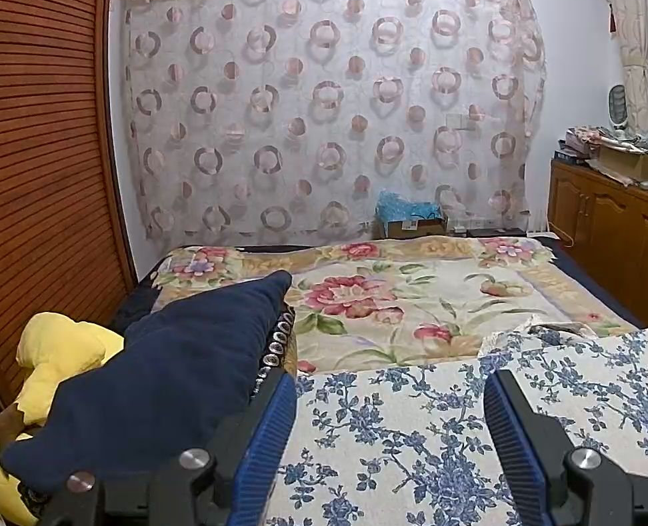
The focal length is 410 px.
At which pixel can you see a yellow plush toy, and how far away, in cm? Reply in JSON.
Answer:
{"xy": [55, 357], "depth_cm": 50.5}

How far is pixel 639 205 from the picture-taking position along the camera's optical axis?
4.404 ft

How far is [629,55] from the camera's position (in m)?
1.482

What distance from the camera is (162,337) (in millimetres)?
332

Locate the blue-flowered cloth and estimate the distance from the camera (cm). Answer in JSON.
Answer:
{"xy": [462, 471], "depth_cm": 29.1}

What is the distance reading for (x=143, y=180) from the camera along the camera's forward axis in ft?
6.791

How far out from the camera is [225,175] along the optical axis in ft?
6.802

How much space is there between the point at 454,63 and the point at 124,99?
174.3 cm

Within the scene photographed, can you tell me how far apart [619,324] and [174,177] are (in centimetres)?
208.3

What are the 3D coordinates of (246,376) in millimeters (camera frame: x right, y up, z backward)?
(-60, -84, -299)

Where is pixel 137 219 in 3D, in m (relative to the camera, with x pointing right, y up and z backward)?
(-1.061, 0.244, -2.145)

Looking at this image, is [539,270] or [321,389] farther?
[539,270]

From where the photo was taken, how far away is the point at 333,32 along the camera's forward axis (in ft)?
5.981

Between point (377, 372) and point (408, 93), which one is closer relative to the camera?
point (377, 372)

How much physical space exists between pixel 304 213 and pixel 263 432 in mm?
2092

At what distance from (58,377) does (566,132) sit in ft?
8.144

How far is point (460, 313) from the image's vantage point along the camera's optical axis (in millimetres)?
1046

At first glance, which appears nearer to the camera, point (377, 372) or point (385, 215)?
point (377, 372)

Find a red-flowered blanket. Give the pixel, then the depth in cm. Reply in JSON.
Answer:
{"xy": [415, 297], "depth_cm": 115.4}

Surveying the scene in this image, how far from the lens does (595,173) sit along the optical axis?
165.4 cm
